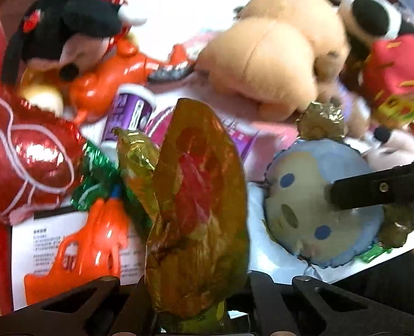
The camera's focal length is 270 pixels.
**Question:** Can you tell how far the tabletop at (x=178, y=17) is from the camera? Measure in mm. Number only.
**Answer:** 421

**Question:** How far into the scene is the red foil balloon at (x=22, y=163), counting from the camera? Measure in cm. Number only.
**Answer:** 17

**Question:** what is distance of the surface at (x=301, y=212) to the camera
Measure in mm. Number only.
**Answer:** 177

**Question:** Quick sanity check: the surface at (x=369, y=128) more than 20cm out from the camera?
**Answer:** yes

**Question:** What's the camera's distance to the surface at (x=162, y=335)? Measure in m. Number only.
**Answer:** 0.06

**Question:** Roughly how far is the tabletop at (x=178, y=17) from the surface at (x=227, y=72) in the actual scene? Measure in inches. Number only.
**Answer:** 10

